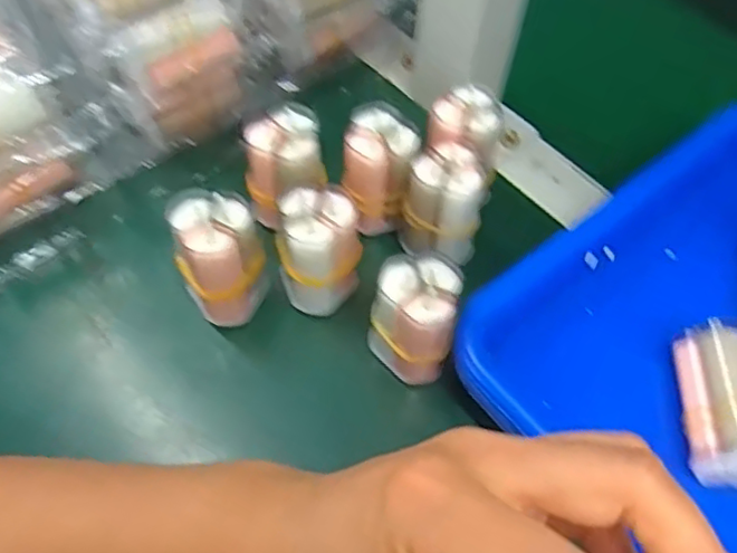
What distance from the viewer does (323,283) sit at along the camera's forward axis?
329mm

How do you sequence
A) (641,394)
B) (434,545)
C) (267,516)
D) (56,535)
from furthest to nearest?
1. (641,394)
2. (56,535)
3. (267,516)
4. (434,545)

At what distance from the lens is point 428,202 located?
33.1 centimetres

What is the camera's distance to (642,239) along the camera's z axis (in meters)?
0.359

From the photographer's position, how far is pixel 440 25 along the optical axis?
36.5cm

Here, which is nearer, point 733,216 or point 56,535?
point 56,535

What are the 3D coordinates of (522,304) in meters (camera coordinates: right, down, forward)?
(0.072, 0.013, 0.323)

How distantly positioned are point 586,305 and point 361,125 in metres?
0.142

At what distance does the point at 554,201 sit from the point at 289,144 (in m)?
0.155

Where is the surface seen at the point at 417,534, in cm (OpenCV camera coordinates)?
(1.1, 6.0, 16.1)

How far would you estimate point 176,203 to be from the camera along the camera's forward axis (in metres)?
0.309

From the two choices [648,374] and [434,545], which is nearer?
[434,545]

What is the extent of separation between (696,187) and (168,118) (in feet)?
0.951

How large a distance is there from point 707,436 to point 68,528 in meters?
0.249

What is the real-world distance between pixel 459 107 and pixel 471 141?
0.72 inches

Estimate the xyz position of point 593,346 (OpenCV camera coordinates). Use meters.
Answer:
(0.110, 0.034, 0.337)

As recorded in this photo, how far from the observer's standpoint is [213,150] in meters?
0.388

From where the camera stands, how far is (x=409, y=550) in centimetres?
16.2

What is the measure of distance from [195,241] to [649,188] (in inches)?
9.00

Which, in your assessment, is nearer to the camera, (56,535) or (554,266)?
(56,535)

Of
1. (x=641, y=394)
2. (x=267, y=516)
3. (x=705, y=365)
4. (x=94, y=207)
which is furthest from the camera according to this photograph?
(x=94, y=207)

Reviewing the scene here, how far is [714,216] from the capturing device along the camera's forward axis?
36.7cm

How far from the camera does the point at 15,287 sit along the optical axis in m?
0.359
